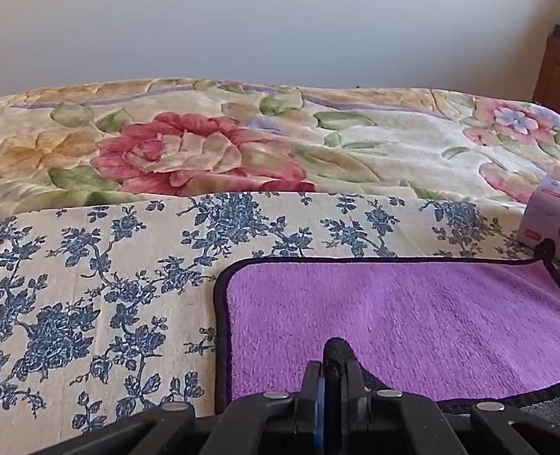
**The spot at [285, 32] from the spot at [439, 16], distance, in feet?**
About 1.9 feet apart.

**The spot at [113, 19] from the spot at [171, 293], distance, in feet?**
About 4.6 feet apart.

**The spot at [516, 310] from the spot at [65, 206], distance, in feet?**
About 1.4 feet apart.

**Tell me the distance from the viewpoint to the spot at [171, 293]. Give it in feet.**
Somewhere near 1.0 feet.

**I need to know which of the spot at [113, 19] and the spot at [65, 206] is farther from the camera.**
The spot at [113, 19], I'd say.

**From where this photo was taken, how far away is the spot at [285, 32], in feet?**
About 4.9 feet.

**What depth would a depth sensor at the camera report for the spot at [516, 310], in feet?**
1.0 feet from the camera.

